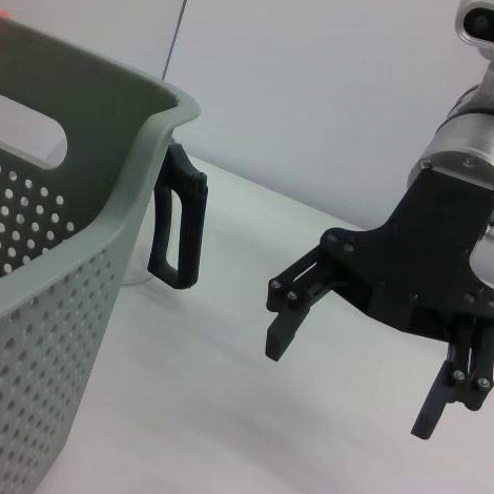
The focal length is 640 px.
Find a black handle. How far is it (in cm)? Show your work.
Location: (178, 176)
Endpoints: (170, 286), (185, 153)
Apparent size = sqrt((185 - 170)**2 + (286 - 153)**2) = 134 px
Physical size ~ 10.2 cm
Depth = focal length * physical size / apparent size = 640 * 10.2 / 134 = 48.7 cm
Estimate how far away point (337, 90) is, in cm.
80.7
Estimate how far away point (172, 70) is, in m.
0.865
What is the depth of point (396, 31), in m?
0.764
